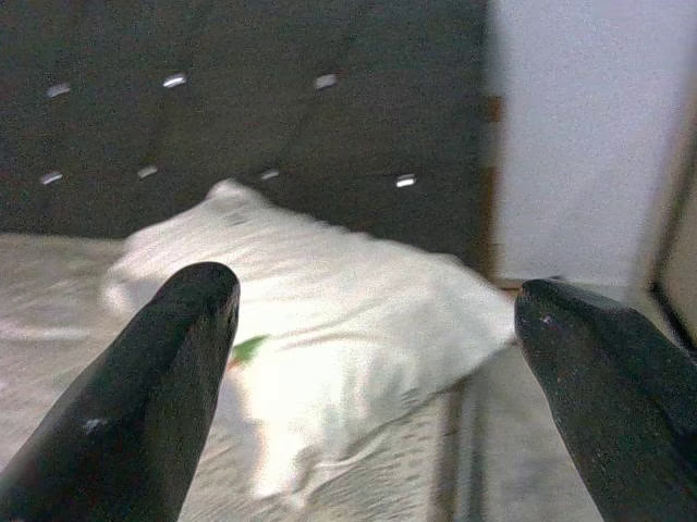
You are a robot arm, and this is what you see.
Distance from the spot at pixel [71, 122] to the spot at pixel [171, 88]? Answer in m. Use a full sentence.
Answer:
From the spot at pixel [171, 88] to the spot at pixel [71, 122] it is 0.257 metres.
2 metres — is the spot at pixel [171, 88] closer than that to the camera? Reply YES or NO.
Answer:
YES
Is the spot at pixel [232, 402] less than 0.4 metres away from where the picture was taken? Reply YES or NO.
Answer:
NO
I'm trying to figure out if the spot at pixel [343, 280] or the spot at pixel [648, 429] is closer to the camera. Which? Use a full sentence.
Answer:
The nearer to the camera, of the spot at pixel [343, 280] and the spot at pixel [648, 429], is the spot at pixel [648, 429].
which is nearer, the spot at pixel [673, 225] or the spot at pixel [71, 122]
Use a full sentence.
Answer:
The nearer to the camera, of the spot at pixel [673, 225] and the spot at pixel [71, 122], is the spot at pixel [71, 122].
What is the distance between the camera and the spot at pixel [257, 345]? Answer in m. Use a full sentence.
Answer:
In camera coordinates, the spot at pixel [257, 345] has a depth of 0.500 metres.
